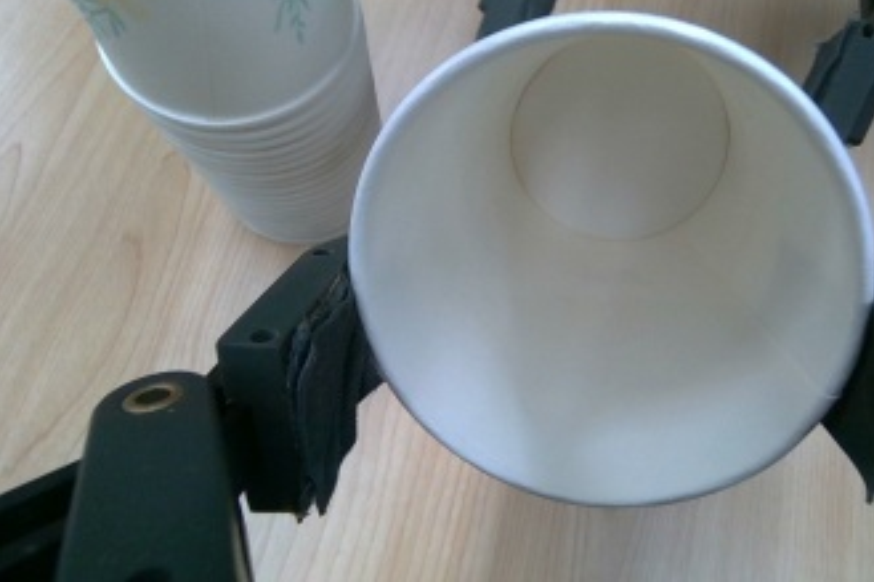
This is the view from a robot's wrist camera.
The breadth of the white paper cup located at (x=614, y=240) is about 7.1 centimetres.
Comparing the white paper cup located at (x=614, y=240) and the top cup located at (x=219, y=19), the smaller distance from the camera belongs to the top cup.
